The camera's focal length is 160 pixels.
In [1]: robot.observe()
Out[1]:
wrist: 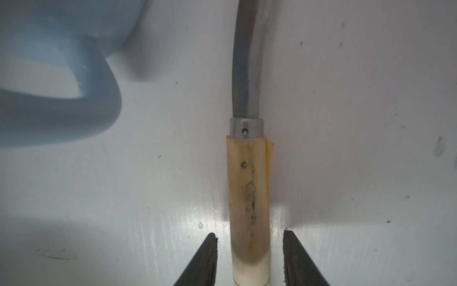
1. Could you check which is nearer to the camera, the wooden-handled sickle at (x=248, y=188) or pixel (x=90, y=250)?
The wooden-handled sickle at (x=248, y=188).
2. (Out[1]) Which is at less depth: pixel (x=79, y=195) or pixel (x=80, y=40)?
Pixel (x=80, y=40) is closer to the camera.
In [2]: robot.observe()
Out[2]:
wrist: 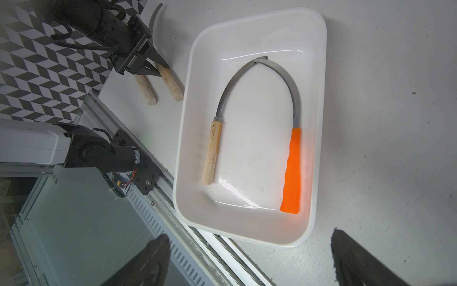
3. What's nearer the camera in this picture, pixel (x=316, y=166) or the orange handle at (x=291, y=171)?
Pixel (x=316, y=166) is closest.
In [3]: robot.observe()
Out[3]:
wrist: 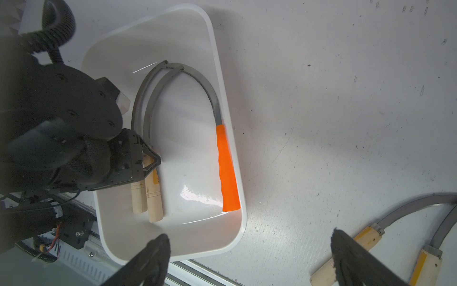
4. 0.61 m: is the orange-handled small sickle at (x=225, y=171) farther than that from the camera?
nope
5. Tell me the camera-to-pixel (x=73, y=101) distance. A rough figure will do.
Roughly 0.13 m.
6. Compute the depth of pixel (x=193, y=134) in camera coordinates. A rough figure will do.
It's 0.30 m away.
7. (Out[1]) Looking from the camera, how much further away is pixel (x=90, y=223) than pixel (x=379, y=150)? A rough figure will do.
Looks like 0.03 m.
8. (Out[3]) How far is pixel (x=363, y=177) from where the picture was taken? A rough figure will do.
Roughly 0.26 m from the viewpoint.
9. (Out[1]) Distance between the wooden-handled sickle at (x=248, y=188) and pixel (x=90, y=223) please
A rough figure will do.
It's about 0.12 m.
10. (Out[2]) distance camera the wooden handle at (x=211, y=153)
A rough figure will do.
0.33 m or so.
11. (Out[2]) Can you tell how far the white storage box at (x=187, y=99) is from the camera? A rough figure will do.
I'd estimate 0.31 m.
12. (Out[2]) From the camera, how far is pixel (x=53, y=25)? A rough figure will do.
Looks like 0.39 m.
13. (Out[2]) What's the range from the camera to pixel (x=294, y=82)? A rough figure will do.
The depth is 0.31 m.
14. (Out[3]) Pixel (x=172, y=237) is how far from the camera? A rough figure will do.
0.27 m, roughly.
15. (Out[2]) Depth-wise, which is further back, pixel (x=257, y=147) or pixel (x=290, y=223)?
Pixel (x=257, y=147) is farther.
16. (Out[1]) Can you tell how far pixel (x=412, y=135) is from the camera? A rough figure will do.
I'd estimate 0.08 m.
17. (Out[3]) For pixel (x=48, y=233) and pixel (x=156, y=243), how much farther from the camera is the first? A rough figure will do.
Something like 0.25 m.
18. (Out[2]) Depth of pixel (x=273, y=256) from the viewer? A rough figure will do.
Close to 0.29 m.
